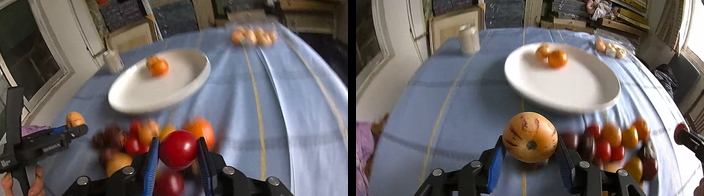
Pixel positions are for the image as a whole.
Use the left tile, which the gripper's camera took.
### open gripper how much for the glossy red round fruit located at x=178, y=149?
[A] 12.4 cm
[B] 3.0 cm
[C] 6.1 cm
B

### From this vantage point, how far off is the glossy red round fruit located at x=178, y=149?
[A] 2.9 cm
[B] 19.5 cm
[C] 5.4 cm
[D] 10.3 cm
D

